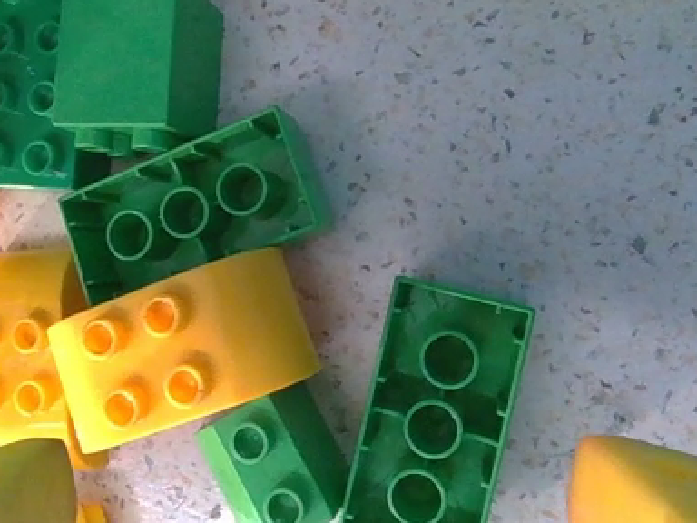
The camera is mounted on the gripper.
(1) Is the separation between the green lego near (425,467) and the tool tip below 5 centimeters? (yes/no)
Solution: no
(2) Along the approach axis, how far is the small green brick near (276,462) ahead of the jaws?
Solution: 5.0 centimeters
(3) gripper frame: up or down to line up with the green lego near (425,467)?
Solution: down
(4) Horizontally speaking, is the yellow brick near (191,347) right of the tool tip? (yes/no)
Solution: no
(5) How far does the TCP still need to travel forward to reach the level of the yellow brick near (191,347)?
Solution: 5.8 centimeters
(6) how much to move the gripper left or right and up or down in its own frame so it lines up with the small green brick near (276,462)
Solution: left: 0.9 centimeters, down: 4.9 centimeters
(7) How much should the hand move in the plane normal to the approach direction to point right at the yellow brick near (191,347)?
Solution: left: 2.7 centimeters, down: 2.4 centimeters
